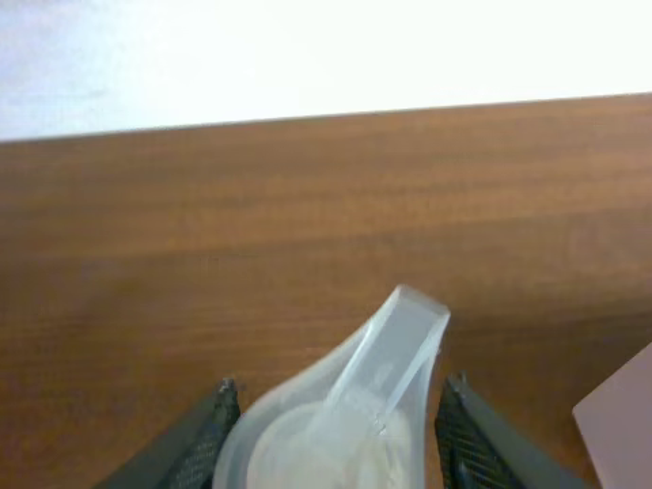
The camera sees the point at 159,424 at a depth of 9.6 inches.
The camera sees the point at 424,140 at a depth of 15.4 inches.
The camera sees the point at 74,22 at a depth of 13.3 inches.
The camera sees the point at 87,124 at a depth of 16.1 inches.
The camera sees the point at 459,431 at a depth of 3.0 inches.
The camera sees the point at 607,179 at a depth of 13.7 inches.
